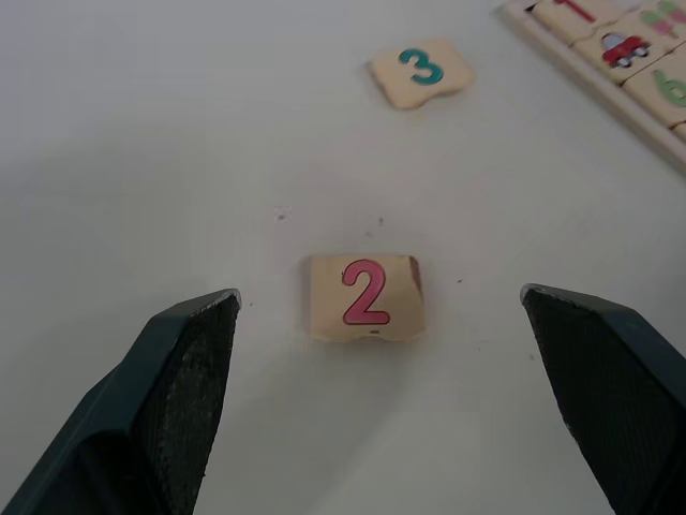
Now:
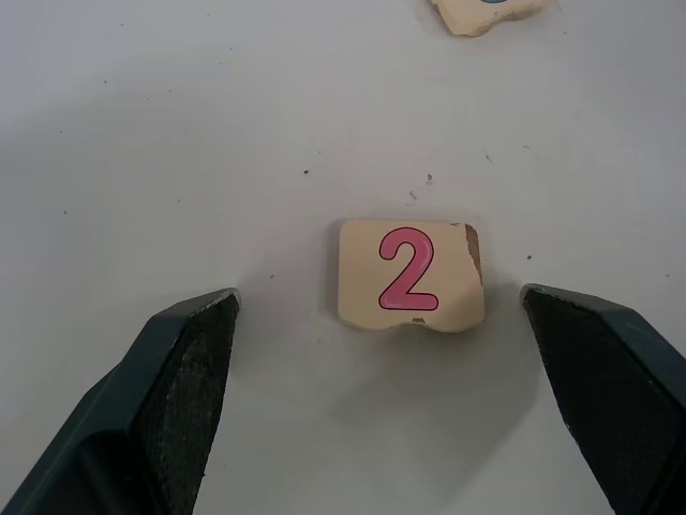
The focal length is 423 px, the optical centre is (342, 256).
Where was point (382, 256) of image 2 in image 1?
[344, 283]
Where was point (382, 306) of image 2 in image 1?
[345, 322]
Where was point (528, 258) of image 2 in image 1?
[460, 281]
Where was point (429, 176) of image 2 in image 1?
[380, 219]
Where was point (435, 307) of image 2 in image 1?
[387, 322]
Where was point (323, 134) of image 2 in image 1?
[294, 186]
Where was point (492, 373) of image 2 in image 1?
[434, 374]
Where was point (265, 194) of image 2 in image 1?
[247, 235]
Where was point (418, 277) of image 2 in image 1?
[374, 298]
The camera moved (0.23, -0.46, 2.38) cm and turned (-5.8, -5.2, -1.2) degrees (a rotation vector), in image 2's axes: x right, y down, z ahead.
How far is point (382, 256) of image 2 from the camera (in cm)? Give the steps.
Same point in image 1: (344, 283)
Lens distortion: small
With the camera's turn undone = (344, 283) rotated by (5.8, 5.2, 1.2) degrees = (382, 241)
Shift in y = 241 - 256 = -15 px
Pixels from centre = 241 - 256 = -15 px
Depth = (focal length · move down - pixels from centre · move ahead) / shift = (423 · (-0.46) - (-15) · 2.38) / (-15) = (-194.58 - (-35.7)) / (-15) = -158.88 / (-15) = 10.6 cm
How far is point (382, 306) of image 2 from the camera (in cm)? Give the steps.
Same point in image 1: (345, 322)
Lens distortion: small
With the camera's turn undone = (345, 322) rotated by (5.8, 5.2, 1.2) degrees = (382, 279)
Shift in y = 279 - 306 = -27 px
Pixels from centre = 279 - 256 = 23 px
Depth = (focal length · move down - pixels from centre · move ahead) / shift = (423 · (-0.46) - 23 · 2.38) / (-27) = (-194.58 - 54.74) / (-27) = -249.32 / (-27) = 9.2 cm
